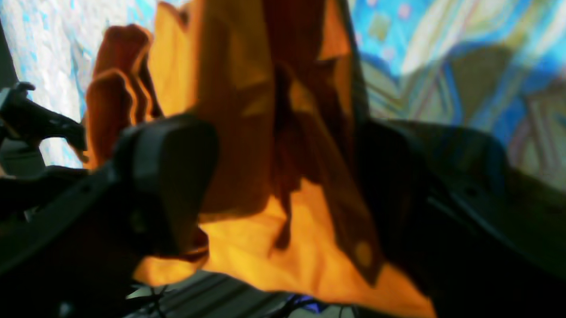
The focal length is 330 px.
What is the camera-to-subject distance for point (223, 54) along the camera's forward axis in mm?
102

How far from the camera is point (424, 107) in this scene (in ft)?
0.346

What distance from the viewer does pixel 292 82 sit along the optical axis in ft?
0.358

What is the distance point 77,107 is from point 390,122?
471 millimetres

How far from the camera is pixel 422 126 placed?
10.7 cm

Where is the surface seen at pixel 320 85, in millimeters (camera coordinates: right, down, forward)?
(12, -24, 109)

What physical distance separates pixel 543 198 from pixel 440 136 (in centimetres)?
3.1

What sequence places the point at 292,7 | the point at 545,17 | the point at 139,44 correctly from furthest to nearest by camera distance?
the point at 139,44 → the point at 292,7 → the point at 545,17

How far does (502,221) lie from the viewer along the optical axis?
0.208 ft

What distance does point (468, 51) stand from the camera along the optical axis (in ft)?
0.308

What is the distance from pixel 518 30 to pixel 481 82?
1.5 centimetres

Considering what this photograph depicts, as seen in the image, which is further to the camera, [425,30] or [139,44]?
[139,44]

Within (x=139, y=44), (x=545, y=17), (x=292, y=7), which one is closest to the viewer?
(x=545, y=17)

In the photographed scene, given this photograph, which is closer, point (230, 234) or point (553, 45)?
point (553, 45)

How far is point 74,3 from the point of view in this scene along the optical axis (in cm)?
34.6

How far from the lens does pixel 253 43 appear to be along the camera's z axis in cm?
10.5

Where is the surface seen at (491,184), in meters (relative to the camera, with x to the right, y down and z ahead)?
(0.061, 0.007, 0.097)

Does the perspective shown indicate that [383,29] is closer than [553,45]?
No

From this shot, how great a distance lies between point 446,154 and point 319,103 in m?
0.043

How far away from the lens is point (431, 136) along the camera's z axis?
0.347 feet

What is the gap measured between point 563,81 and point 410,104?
38mm

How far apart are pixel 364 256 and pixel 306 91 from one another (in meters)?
0.055

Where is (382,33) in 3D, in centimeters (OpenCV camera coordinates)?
(3.3, -4.2, 11.1)
